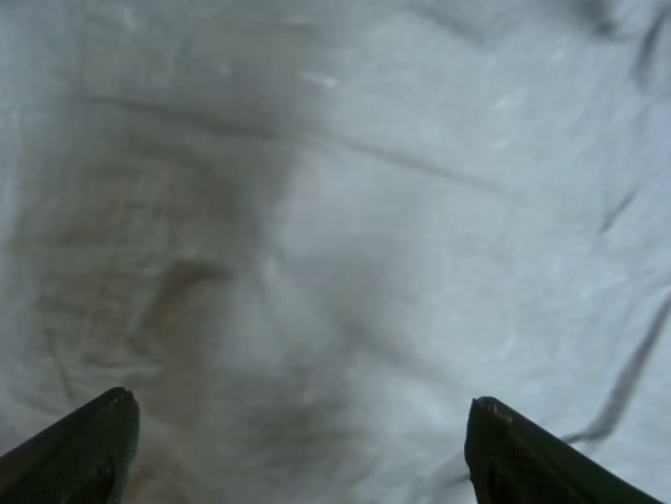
the grey cloth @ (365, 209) ahead of fingertips along the gripper's axis (cm):
9.8
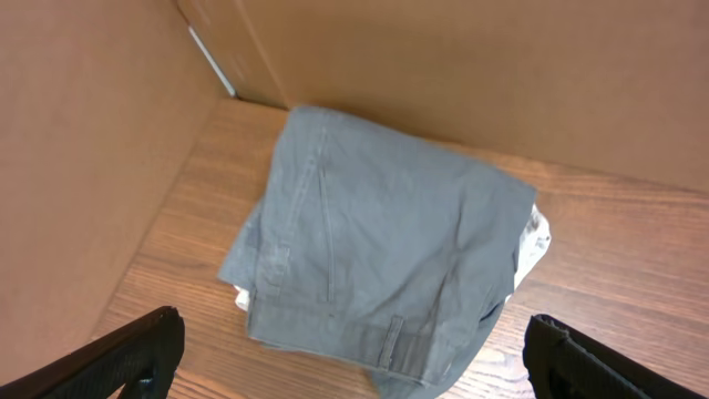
the grey cloth @ (370, 259) ahead of fingertips along the gripper's axis (cm):
22.4
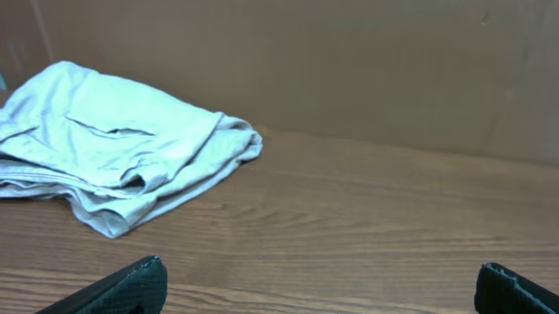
the grey cloth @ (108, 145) ahead of fingertips along the gripper's axis (cm):
30.1
